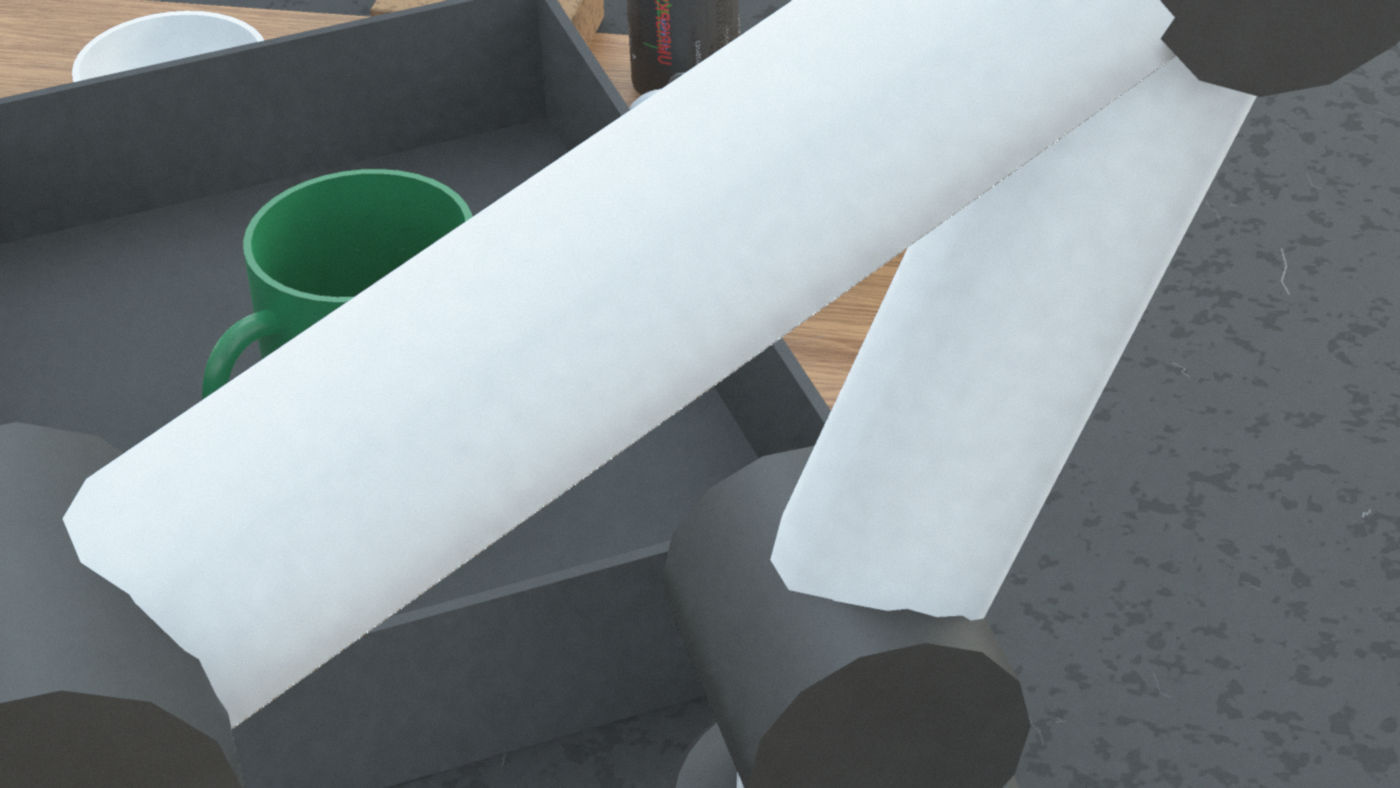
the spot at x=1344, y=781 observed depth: 106 centimeters
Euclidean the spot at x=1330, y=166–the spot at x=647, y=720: 47 centimeters
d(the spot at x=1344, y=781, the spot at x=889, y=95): 41 centimeters
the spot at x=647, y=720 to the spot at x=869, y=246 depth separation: 33 centimeters
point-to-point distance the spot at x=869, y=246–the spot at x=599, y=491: 44 centimeters
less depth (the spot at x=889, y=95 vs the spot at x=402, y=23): The spot at x=889, y=95
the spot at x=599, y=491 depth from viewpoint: 120 centimeters
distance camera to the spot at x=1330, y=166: 137 centimeters
